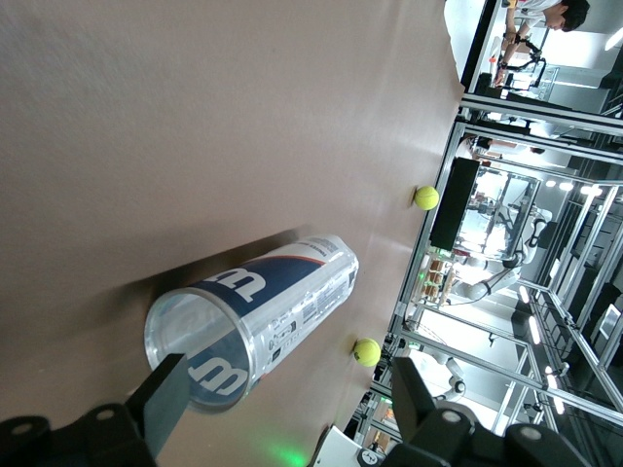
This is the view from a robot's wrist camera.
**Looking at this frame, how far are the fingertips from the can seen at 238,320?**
2.2 inches.

